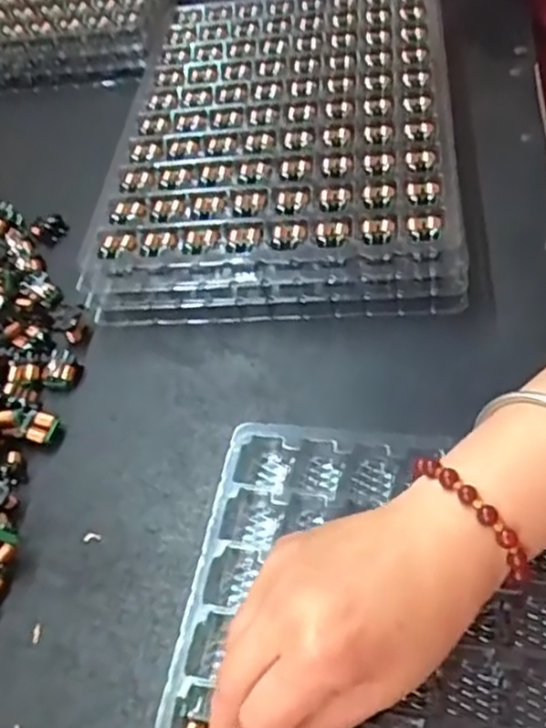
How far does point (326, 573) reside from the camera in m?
0.245

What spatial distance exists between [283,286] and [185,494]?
0.468ft

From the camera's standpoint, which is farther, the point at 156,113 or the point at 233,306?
the point at 156,113

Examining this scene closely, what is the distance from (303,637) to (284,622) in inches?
0.47

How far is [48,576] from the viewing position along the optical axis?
0.363 metres

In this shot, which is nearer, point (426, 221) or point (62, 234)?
point (426, 221)

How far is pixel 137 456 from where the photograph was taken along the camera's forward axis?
402 millimetres

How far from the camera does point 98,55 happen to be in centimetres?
66.0

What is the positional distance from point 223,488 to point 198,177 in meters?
0.234

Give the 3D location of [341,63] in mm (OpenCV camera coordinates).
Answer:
(54, -234, 545)

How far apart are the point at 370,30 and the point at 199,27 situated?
0.506 feet

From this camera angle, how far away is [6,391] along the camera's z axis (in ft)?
1.398

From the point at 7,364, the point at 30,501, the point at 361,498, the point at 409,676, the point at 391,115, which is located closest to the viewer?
the point at 409,676

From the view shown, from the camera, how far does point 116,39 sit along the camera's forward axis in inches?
25.67

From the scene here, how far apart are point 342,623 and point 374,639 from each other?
0.012 m

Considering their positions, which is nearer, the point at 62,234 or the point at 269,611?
the point at 269,611

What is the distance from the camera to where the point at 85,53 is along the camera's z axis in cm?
66.2

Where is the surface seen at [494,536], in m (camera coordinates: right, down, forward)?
(0.084, 0.065, 0.256)

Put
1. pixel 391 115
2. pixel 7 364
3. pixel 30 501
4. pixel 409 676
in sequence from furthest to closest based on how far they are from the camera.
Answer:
pixel 391 115, pixel 7 364, pixel 30 501, pixel 409 676

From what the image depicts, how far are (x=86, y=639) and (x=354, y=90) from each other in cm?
41.7

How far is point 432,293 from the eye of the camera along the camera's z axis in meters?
0.421

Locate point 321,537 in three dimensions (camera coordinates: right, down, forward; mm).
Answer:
(19, 67, 264)

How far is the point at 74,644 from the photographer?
0.340 m
